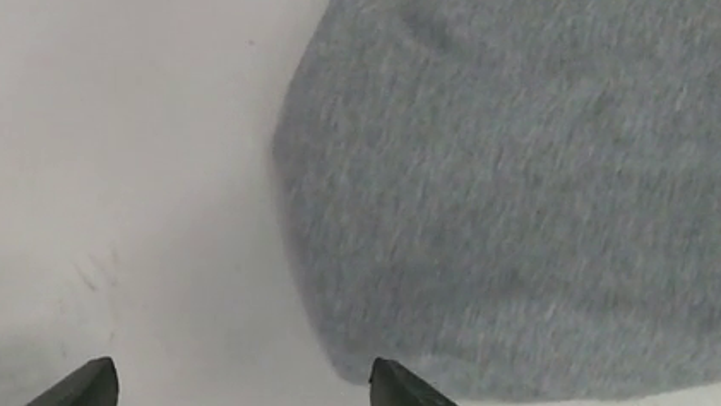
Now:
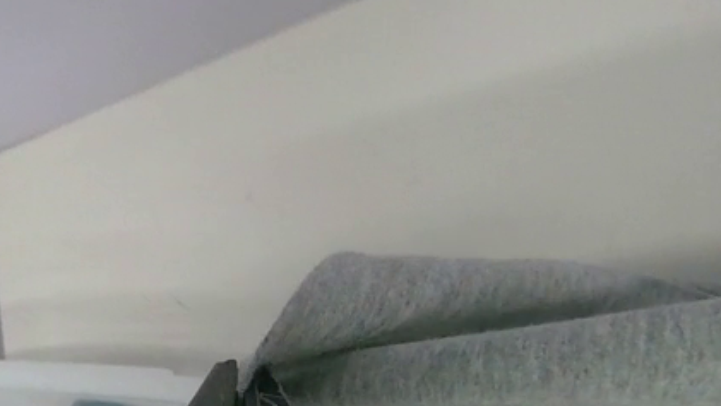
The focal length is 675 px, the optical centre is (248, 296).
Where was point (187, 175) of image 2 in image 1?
out of view
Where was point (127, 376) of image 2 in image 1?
out of view
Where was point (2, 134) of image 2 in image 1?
out of view
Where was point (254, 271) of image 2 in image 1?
out of view
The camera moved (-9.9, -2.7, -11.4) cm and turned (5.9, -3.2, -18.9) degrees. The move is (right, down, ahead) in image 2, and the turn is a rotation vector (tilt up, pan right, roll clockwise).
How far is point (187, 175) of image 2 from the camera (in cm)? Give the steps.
Match in image 1: out of view, so can't triangulate
Depth by eye ≈ 50.2 cm
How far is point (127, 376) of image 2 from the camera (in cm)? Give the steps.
Match in image 1: out of view, so can't triangulate
Depth by eye ≈ 38.0 cm
